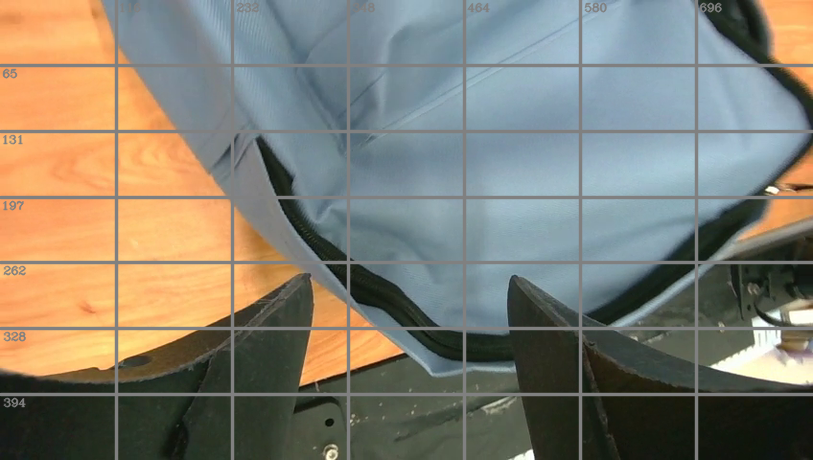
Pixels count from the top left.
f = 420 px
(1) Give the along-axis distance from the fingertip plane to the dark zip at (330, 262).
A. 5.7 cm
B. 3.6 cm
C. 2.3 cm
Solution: C. 2.3 cm
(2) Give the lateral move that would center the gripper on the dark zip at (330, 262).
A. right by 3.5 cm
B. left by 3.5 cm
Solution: B. left by 3.5 cm
